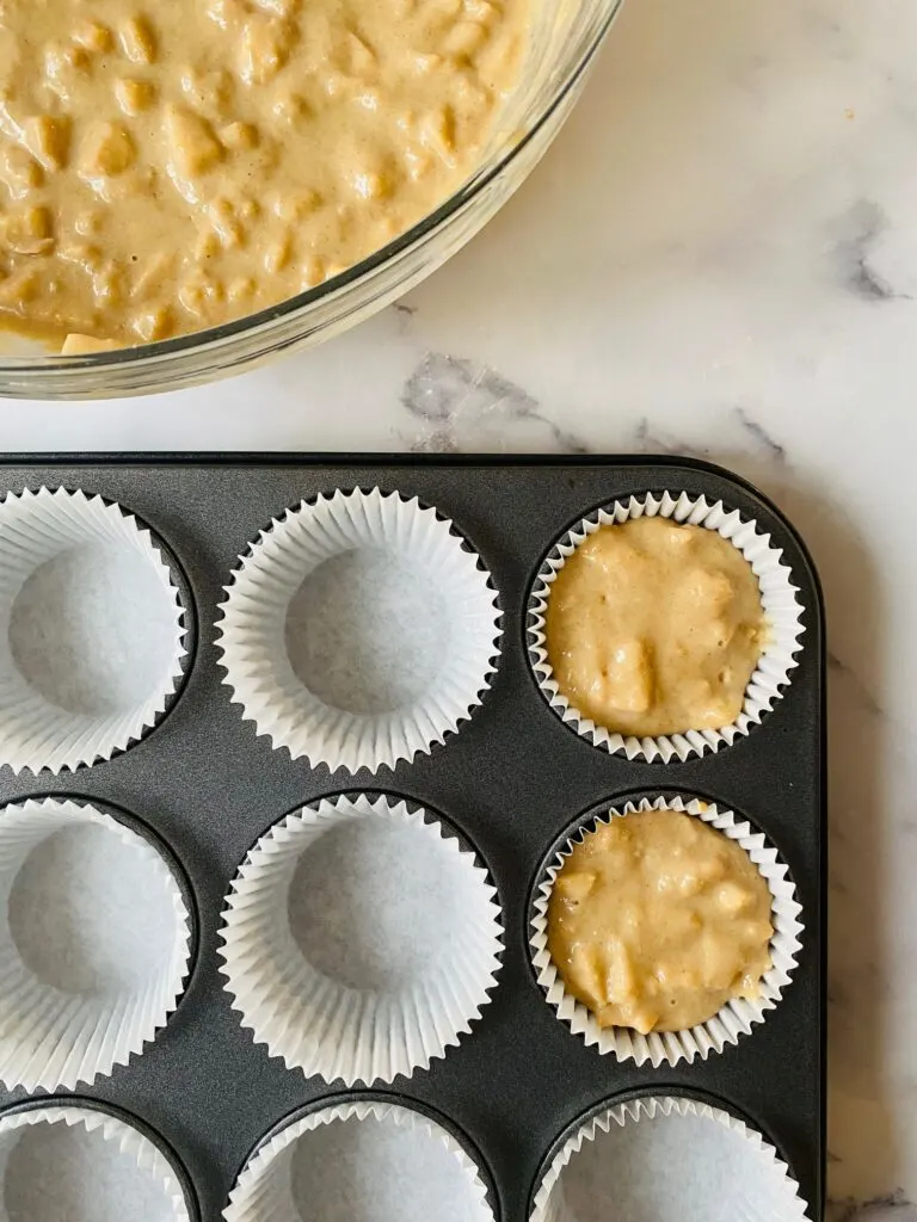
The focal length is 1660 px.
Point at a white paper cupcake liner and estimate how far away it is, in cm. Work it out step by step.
Location: (333, 1005)
Endpoints: (227, 980), (499, 924)
Apparent size = √((499 − 227)² + (980 − 924)²) = 278 px
Physical size ≈ 7.1 cm
Depth = focal length × physical size ÷ apparent size = 1660 × 7.1 ÷ 278 = 42.4 cm
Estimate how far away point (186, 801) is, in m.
0.423
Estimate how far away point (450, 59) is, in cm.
38.6
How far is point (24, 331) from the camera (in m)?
0.384
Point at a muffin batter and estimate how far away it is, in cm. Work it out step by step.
Location: (658, 923)
Endpoints: (551, 906), (770, 937)
Apparent size = √((770 − 551)² + (937 − 906)²) = 221 px
Physical size ≈ 5.6 cm
Depth = focal length × physical size ÷ apparent size = 1660 × 5.6 ÷ 221 = 42.1 cm
